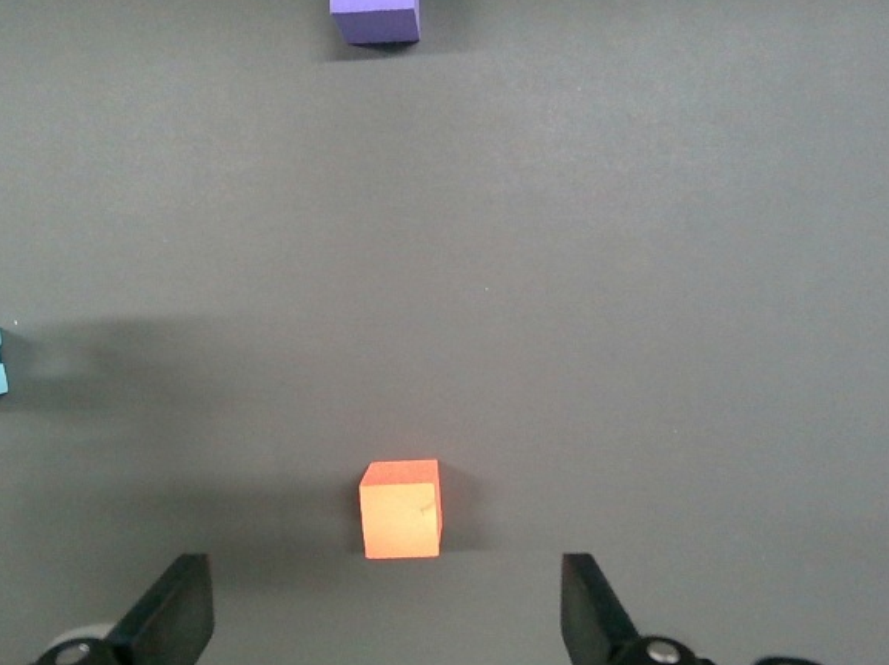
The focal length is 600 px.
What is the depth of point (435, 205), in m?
0.499
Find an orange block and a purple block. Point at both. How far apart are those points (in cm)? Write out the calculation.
Orange block: pixel (398, 491), depth ≈ 47.6 cm
Purple block: pixel (367, 16), depth ≈ 43.4 cm
Offset across the image ≈ 35.8 cm
Depth offset = 47.6 - 43.4 = 4.2 cm
Total distance = √(offset across the image² + depth offset²) = √(35.8² + 4.2²) = 36.0 cm
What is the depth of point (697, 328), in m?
0.495
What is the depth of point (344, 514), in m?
0.546
